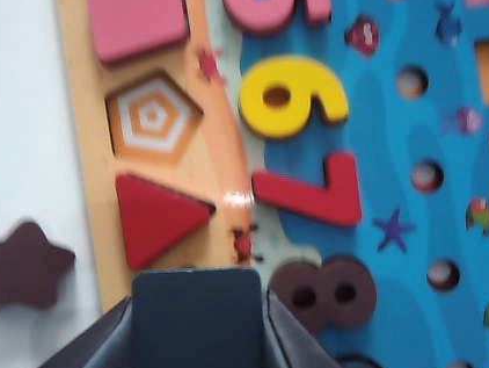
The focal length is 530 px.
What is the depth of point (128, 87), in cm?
18.9
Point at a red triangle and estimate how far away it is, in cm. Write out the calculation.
Position in the image: (155, 218)
Endpoints: (120, 223), (214, 209)
Apparent span = √((214 - 120)² + (223 - 209)²) = 95 px
Physical span ≈ 3.2 cm
Depth = focal length × physical span / apparent span = 530 × 3.2 / 95 = 17.9 cm
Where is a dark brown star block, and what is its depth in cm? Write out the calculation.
Position in the image: (21, 262)
Endpoints: (22, 222), (22, 304)
Apparent span = 304 - 222 = 82 px
Physical span ≈ 2.7 cm
Depth = focal length × physical span / apparent span = 530 × 2.7 / 82 = 17.5 cm
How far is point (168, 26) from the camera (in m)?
0.18
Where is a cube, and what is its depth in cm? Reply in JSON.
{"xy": [198, 333], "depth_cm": 12.0}
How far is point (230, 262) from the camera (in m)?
0.18
